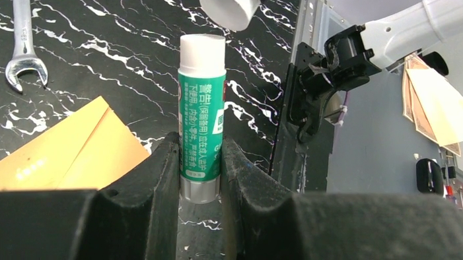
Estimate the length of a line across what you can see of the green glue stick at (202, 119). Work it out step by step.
True size ≈ 1.8 cm
Edges: (179, 119), (223, 119)
Apparent size = 223 - 179 = 44 px
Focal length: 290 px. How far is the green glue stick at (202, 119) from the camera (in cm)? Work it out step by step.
Distance = focal length · true size / apparent size = 290 · 1.8 / 44 = 11.9 cm
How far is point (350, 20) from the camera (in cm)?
74.7
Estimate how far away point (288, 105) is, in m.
0.526
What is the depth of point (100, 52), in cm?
39.0
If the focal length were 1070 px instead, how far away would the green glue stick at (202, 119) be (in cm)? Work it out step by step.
Distance = focal length · true size / apparent size = 1070 · 1.8 / 44 = 43.8 cm
